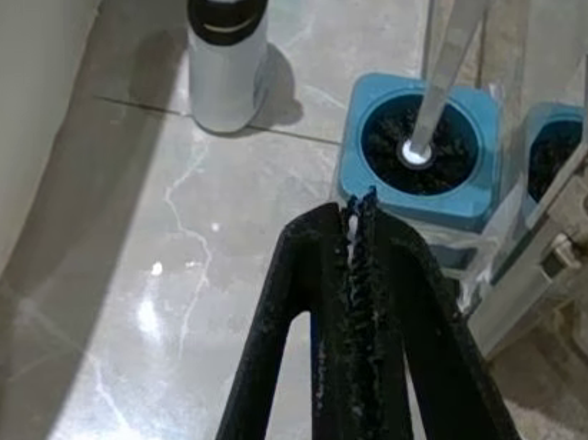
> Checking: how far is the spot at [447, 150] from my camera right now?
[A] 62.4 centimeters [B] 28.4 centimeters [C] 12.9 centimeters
A
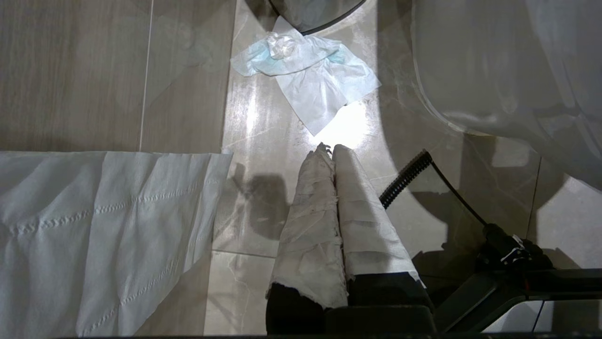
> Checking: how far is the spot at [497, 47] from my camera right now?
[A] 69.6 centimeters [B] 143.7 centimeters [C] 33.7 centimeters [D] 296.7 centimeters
C
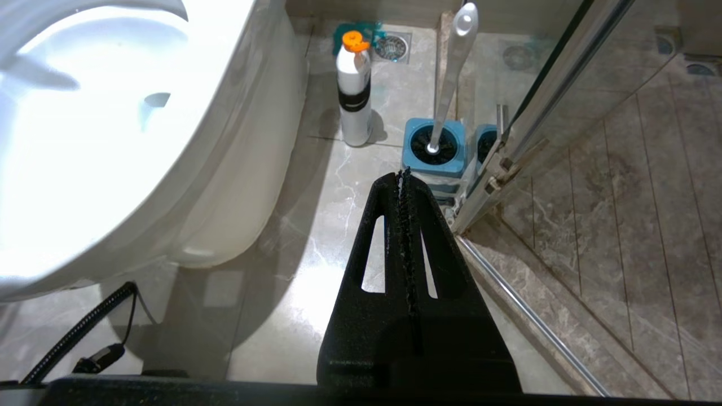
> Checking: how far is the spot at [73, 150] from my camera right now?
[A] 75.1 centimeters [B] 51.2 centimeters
B
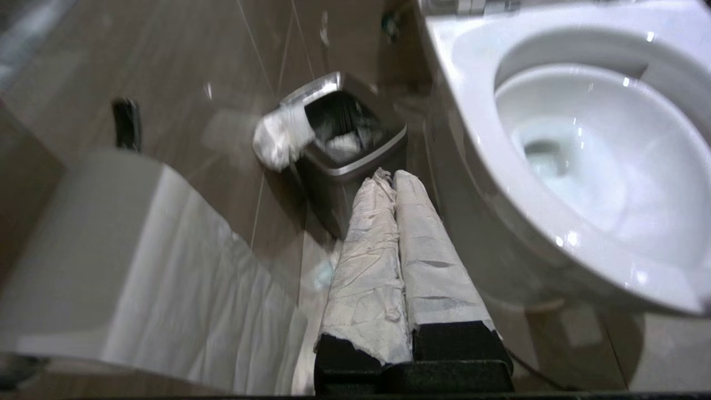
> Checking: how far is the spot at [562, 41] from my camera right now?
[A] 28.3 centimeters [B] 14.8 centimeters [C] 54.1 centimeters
C
